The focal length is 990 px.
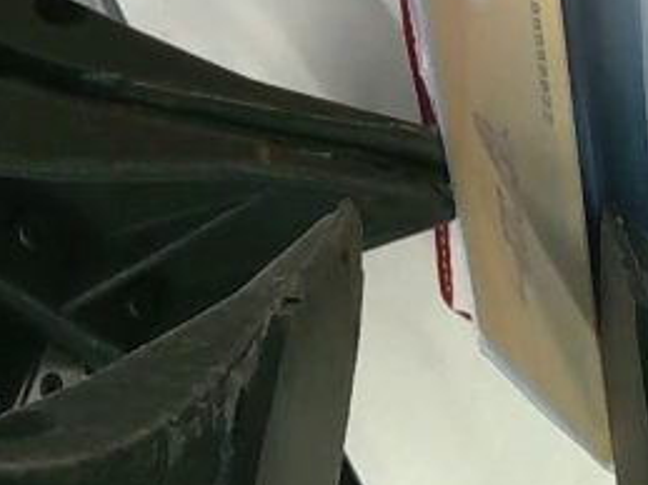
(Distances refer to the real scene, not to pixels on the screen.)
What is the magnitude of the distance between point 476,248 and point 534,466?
6.0 centimetres

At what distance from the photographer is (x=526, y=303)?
0.552ft

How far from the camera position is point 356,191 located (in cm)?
18.7

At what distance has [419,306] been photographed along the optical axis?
9.83 inches

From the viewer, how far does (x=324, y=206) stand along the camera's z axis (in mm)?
192

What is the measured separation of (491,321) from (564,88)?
0.065 metres

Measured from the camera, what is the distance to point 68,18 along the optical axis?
0.621 ft

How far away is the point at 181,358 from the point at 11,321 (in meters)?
0.127

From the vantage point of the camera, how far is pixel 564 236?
14.7 cm

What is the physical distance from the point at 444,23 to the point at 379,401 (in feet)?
0.518

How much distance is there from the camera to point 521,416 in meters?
0.214

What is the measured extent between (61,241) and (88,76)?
3.7 centimetres

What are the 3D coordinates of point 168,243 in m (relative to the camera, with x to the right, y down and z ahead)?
(-0.029, 0.000, 0.202)

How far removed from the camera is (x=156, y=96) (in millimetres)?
188

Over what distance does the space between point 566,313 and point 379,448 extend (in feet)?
0.547

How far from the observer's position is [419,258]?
0.241m

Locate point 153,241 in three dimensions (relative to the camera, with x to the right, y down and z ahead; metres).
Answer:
(-0.032, -0.001, 0.203)

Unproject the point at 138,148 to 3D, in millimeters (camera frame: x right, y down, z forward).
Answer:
(-32, -17, 181)
